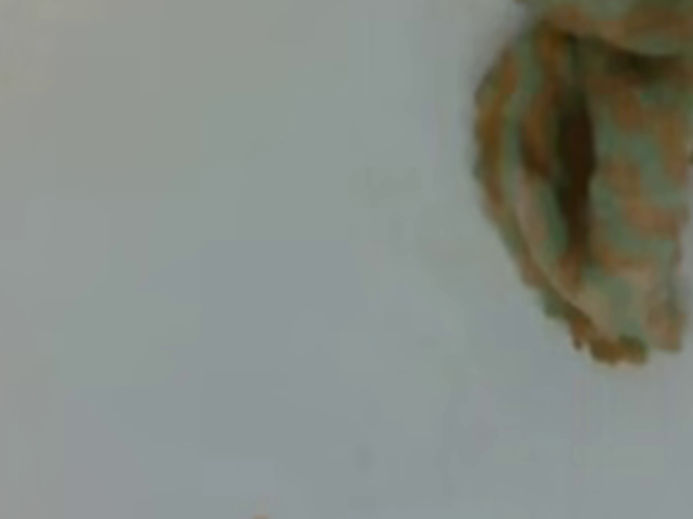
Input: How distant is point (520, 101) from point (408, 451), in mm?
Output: 105 millimeters
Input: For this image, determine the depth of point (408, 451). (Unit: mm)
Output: 392 millimeters
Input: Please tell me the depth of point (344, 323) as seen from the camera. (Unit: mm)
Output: 399 millimeters
